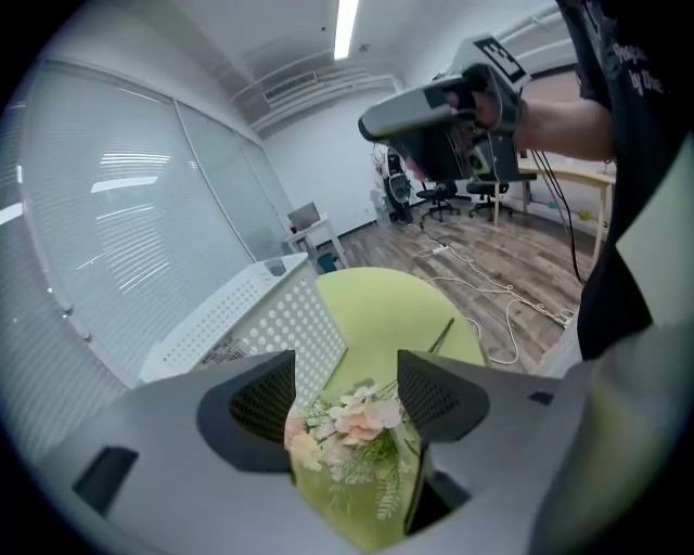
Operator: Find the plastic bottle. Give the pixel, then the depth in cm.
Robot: There isn't a plastic bottle in this view.
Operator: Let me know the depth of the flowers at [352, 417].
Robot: approx. 20.2 centimetres
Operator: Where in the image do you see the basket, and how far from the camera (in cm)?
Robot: [251, 315], 17.1 centimetres
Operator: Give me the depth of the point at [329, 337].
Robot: approx. 28.4 centimetres
